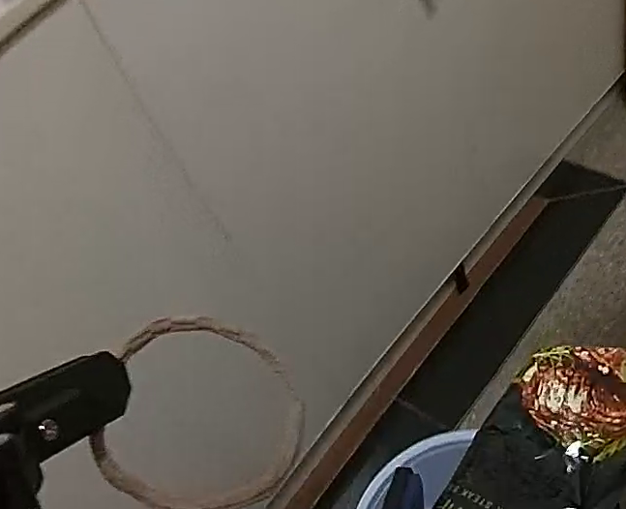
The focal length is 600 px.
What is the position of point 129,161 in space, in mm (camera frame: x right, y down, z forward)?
(-165, -83, 507)

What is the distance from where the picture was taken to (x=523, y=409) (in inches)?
4.34

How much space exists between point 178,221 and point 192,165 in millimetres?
53

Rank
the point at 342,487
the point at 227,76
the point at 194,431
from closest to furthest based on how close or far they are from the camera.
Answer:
the point at 227,76, the point at 194,431, the point at 342,487

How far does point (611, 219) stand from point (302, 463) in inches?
27.17

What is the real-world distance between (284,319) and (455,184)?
0.332m

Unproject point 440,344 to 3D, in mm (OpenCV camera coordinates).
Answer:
(210, 149, 964)

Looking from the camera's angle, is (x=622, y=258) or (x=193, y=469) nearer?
(x=193, y=469)

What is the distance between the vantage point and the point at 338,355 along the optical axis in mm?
820

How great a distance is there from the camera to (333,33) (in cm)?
60.1

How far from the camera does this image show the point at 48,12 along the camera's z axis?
0.405 metres

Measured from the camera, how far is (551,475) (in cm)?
9.4

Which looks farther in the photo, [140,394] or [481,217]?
[481,217]

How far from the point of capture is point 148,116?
506 mm

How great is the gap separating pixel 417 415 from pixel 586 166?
604mm

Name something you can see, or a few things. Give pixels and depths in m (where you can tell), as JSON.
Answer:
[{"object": "black snack wrapper", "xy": [546, 498], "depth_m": 0.091}, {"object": "bin", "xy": [443, 464]}, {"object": "twine", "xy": [205, 412], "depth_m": 0.676}, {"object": "cream cabinets", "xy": [254, 121], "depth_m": 0.585}]

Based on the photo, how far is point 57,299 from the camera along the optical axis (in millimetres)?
502

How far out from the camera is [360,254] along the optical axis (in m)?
0.773
